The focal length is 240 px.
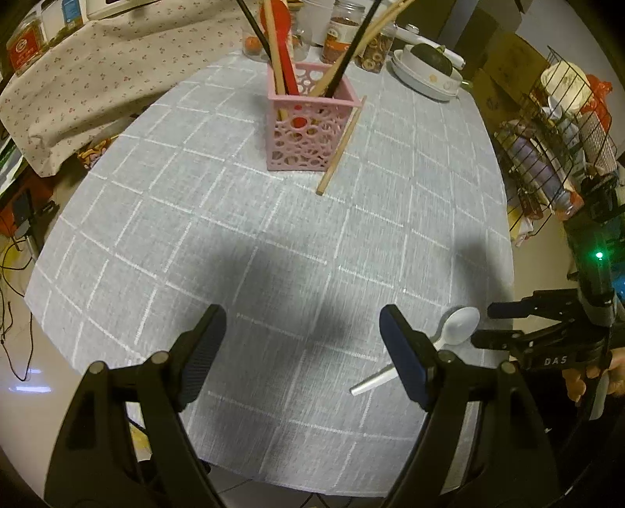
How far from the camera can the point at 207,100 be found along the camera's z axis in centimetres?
27.9

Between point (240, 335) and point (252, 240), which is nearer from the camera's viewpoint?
point (240, 335)

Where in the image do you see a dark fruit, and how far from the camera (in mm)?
(432, 58), 313 mm

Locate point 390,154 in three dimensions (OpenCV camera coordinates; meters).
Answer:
(0.116, -0.120, 0.286)

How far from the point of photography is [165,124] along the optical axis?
0.252m

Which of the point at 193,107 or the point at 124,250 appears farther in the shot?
the point at 193,107

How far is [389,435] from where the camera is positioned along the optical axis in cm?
15.9

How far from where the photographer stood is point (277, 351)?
7.10 inches

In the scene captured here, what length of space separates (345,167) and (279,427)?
10.67 inches

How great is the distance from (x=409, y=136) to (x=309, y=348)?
12.68 inches

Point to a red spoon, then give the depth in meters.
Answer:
[283, 47], 0.155 meters

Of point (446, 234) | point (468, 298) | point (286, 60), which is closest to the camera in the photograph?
point (286, 60)

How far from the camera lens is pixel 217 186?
0.228 meters

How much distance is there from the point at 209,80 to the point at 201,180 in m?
0.220

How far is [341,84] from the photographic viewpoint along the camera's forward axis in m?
0.187

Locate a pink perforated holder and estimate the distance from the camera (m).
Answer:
(308,125), 0.188 m

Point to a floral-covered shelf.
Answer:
(90, 78)

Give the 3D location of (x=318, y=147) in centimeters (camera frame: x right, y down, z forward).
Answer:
(1.6, -9.6, 21.9)

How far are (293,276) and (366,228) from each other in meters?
0.090

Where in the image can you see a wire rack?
(554, 141)

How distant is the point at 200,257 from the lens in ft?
0.653

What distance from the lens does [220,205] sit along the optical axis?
0.221 m
